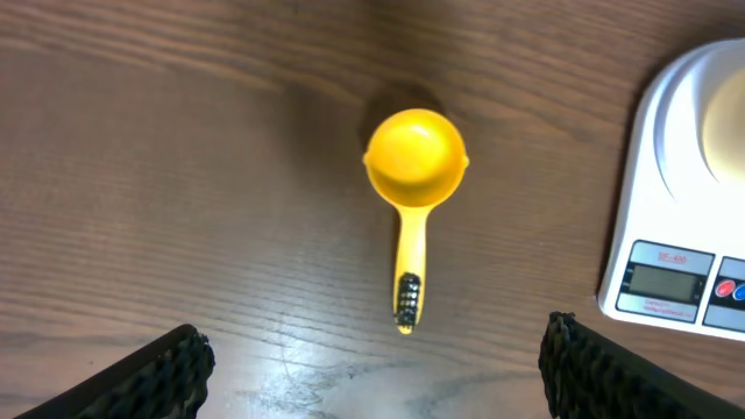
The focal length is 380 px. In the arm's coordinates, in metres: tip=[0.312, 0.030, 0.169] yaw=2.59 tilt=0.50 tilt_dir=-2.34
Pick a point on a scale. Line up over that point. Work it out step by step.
Scale: pixel (673, 279)
Spot straight below the gripper: (346, 265)
Error right in the picture ≈ 0.239 m
Error up in the picture ≈ -0.010 m
Picture right, in the arm's axes = (cos(yaw), sin(yaw)) = (cos(2.59), sin(2.59)) = (-0.852, 0.524)
Picture up, in the arm's axes = (-sin(yaw), cos(yaw)) = (-0.524, -0.852)
Move = error right · picture right + error up · picture up = 0.239 · (-0.852, 0.524) + (-0.010) · (-0.524, -0.852) = (-0.198, 0.134) m
Goal = tip + move = (0.312, 0.030) + (-0.198, 0.134) = (0.114, 0.164) m
Length of the move = √((-0.198)² + 0.134²) = 0.239 m
Already lined up (within 0.02 m)? 0.239 ≥ 0.02, so no
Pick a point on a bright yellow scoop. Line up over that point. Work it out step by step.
Bright yellow scoop: pixel (414, 161)
Spot straight below the gripper: (346, 265)
Error right in the picture ≈ 0.047 m
Error up in the picture ≈ 0.074 m
Picture right, in the arm's axes = (cos(yaw), sin(yaw)) = (cos(2.59), sin(2.59)) = (-0.852, 0.524)
Picture up, in the arm's axes = (-sin(yaw), cos(yaw)) = (-0.524, -0.852)
Move = error right · picture right + error up · picture up = 0.047 · (-0.852, 0.524) + 0.074 · (-0.524, -0.852) = (-0.079, -0.038) m
Goal = tip + move = (0.312, 0.030) + (-0.079, -0.038) = (0.233, -0.008) m
Length of the move = √((-0.079)² + (-0.038)²) = 0.088 m
Already lined up (within 0.02 m)? 0.088 ≥ 0.02, so no
